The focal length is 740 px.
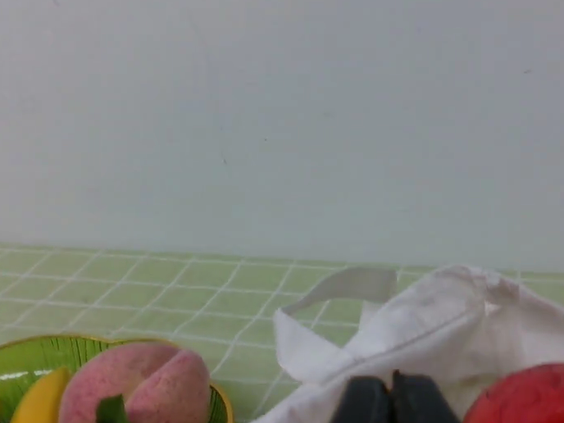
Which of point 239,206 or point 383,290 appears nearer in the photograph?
point 383,290

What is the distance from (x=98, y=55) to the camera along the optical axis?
2.140 ft

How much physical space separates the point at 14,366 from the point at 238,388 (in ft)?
0.47

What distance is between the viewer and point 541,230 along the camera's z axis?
576 mm

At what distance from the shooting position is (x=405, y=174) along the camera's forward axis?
0.60m

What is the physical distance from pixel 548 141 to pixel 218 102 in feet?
0.88

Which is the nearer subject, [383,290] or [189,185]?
[383,290]

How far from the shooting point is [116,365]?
0.40m

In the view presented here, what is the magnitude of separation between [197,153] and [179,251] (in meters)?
0.10

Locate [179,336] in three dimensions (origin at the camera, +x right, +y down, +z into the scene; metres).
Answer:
(-0.076, 0.093, 0.564)

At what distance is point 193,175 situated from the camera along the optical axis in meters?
0.67

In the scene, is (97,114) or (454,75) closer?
(454,75)

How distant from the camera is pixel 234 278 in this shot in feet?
2.12

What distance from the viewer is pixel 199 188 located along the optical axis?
0.68 metres

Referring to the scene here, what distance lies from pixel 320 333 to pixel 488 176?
18.0 cm

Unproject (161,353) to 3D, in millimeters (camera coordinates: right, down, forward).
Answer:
(-66, 79, 419)

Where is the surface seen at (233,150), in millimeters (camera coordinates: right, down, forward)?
(-41, -52, 645)

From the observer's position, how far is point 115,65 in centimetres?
65.0

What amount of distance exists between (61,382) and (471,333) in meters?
0.26

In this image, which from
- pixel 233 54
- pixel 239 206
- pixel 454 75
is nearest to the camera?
pixel 454 75

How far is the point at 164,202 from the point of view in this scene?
0.69 meters

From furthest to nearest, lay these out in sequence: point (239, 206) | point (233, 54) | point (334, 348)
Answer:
point (239, 206), point (233, 54), point (334, 348)

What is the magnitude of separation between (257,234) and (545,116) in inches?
10.72
